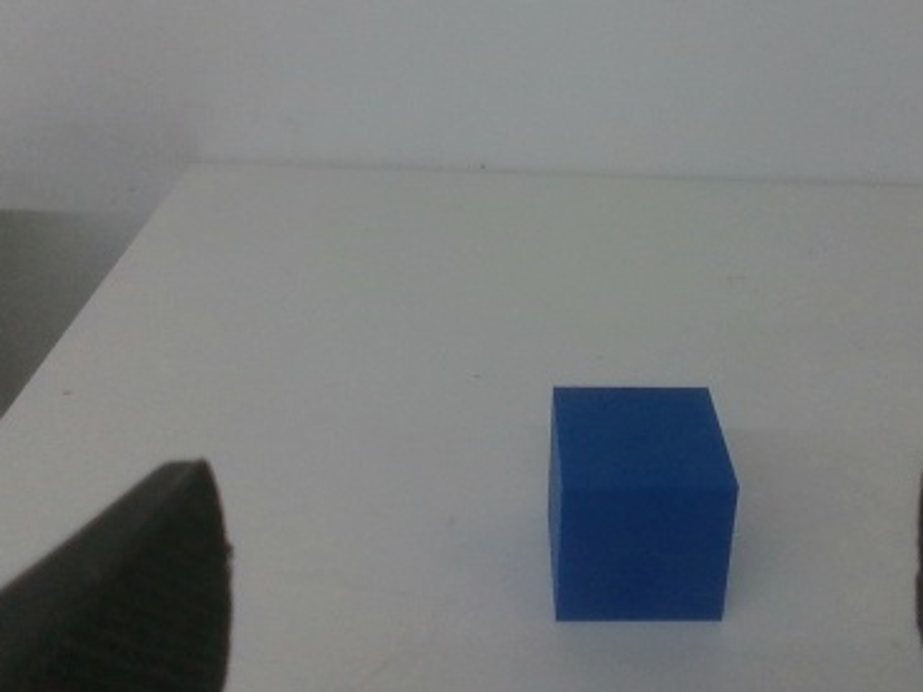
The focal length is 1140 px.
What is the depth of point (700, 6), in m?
0.601
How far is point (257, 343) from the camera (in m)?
0.489
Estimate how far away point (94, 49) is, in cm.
62.8
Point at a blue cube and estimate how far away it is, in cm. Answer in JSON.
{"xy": [642, 476], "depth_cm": 32.2}
